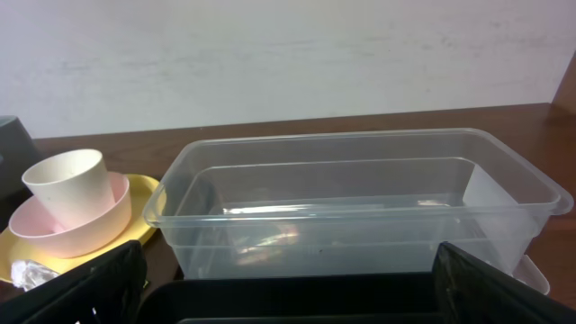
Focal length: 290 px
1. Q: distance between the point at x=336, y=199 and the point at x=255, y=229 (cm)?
The distance is about 16.8 cm.
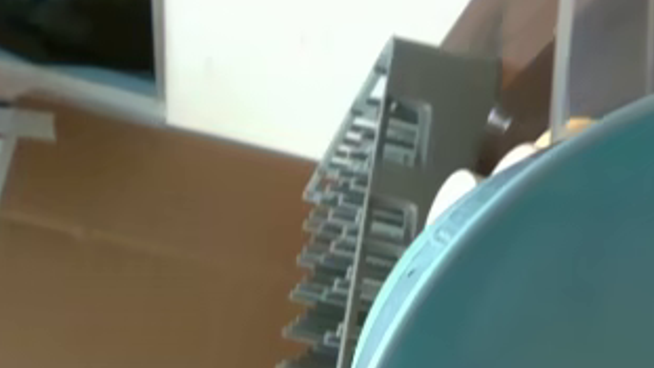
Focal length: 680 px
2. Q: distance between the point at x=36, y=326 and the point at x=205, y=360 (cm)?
The distance is about 27.1 cm.
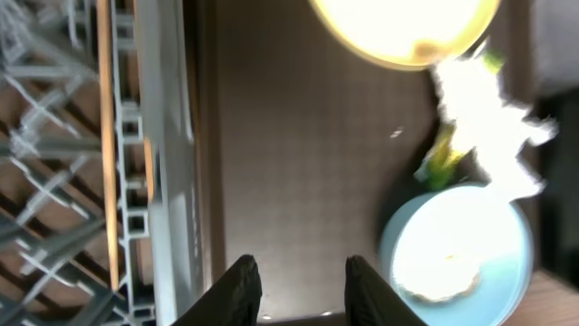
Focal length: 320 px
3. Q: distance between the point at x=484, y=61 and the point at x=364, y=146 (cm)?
The distance is about 14.1 cm.
